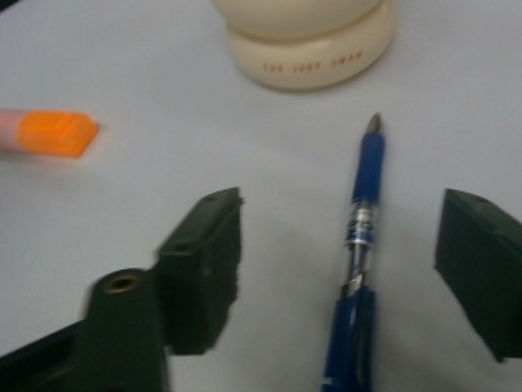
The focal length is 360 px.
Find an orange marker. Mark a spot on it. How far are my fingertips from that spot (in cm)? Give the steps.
Where the fingertips would meet: at (332, 216), depth ~ 11.2 cm
Orange marker: at (36, 131), depth ~ 20.3 cm
Ahead = object depth - fingertip depth = 20.3 - 11.2 = 9.1 cm
Right of the fingertips ~ -16.3 cm
Down from the fingertips ~ -4.3 cm
Straight-line distance = sqrt(ahead**2 + right**2 + down**2) = sqrt(9.1**2 + (-16.3)**2 + (-4.3)**2) = 19.2 cm
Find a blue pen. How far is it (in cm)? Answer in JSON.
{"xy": [346, 371], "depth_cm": 11.5}
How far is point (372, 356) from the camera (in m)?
0.124
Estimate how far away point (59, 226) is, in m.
0.180
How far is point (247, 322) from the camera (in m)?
0.138
